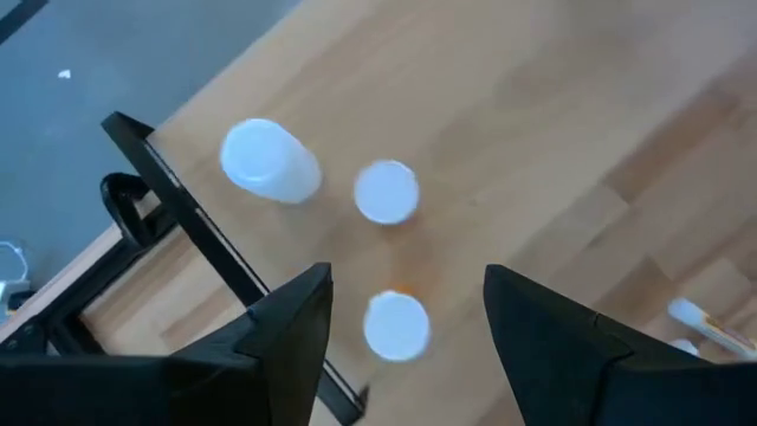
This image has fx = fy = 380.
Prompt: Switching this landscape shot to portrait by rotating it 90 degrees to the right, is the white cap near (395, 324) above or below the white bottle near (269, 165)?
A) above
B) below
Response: B) below

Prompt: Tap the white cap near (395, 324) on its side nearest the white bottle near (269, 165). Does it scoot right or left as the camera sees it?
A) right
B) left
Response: A) right

